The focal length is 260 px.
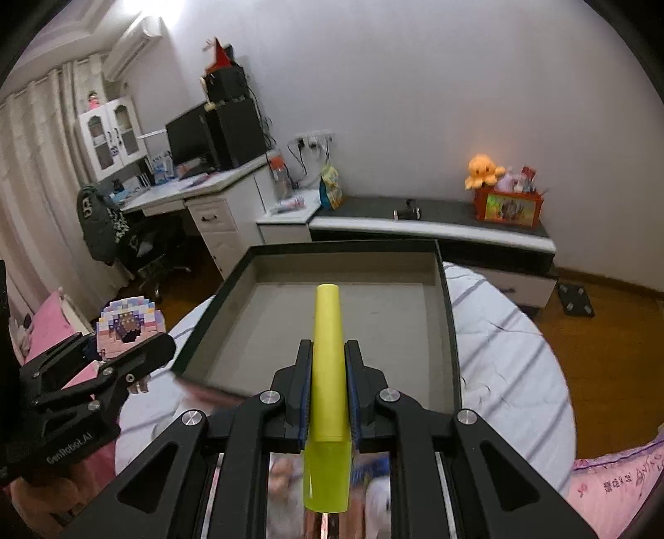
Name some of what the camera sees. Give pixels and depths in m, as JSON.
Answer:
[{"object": "striped white bed cover", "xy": [510, 353], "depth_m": 0.224}, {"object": "yellow marker", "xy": [327, 365], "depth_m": 0.103}]

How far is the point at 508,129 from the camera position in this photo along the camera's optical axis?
32.10 inches

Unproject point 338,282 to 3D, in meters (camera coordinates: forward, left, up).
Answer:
(0.369, -0.016, 0.003)

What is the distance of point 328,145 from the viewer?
49.55 inches

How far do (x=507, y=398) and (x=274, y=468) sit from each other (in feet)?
0.748

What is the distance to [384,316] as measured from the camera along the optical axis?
307 millimetres

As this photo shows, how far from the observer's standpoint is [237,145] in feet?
3.722

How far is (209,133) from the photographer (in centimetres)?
105.8

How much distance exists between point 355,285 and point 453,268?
154 millimetres

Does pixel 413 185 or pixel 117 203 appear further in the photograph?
pixel 117 203

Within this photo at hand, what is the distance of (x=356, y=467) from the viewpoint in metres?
0.173

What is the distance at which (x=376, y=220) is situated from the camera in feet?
3.725

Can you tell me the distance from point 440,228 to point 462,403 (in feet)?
3.097

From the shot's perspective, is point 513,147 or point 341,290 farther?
point 513,147

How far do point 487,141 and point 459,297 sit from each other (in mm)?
1110

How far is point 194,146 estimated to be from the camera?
1.346 metres

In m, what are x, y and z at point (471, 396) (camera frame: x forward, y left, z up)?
(0.205, -0.142, -0.111)

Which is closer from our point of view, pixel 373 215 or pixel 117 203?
pixel 373 215
